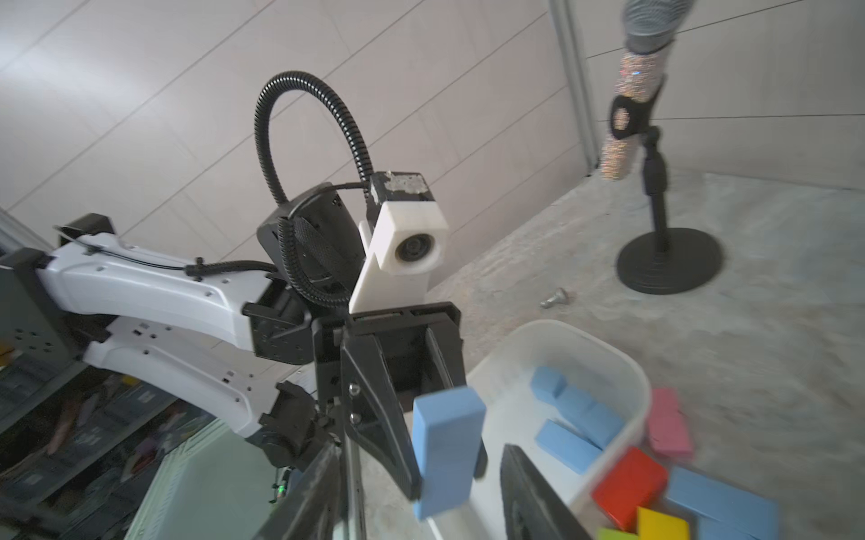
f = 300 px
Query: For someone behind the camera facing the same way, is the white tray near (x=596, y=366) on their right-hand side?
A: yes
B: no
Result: A: yes
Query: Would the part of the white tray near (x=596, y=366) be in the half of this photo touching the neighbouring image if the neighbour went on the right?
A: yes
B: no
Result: A: yes
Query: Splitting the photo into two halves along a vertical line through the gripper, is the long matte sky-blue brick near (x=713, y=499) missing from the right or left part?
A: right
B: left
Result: B: left
